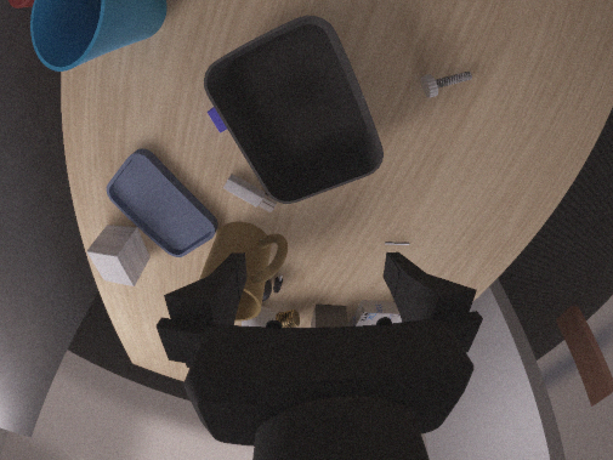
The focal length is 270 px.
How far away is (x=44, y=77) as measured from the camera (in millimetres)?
286

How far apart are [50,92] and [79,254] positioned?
50.4 centimetres

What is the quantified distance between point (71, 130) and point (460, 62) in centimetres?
41.3

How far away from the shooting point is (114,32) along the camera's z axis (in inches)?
4.03

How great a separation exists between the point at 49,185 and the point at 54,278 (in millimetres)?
273

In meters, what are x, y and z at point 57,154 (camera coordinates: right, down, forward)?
(-0.579, -0.160, 0.424)

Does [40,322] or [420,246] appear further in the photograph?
[40,322]

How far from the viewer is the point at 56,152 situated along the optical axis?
41.7cm

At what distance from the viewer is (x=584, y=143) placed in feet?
0.683

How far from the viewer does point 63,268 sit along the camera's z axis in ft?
1.818

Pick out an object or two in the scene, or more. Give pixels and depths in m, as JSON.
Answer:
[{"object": "bolt", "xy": [432, 85], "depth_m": 0.178}, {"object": "plug", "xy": [249, 193], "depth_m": 0.255}, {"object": "tray", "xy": [160, 204], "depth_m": 0.276}, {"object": "mug", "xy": [255, 259], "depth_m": 0.265}, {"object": "bulb", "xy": [270, 314], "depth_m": 0.366}, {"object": "bin", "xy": [296, 111], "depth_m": 0.212}]

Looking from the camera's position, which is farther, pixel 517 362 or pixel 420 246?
pixel 517 362

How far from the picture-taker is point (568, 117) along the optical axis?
7.54 inches

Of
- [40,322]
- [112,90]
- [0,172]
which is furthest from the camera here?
[40,322]

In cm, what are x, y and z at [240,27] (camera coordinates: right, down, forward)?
(-5.1, -15.9, 16.7)

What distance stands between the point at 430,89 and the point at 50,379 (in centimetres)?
111.1

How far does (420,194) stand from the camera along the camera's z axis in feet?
0.875

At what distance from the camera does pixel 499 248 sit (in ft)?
1.047
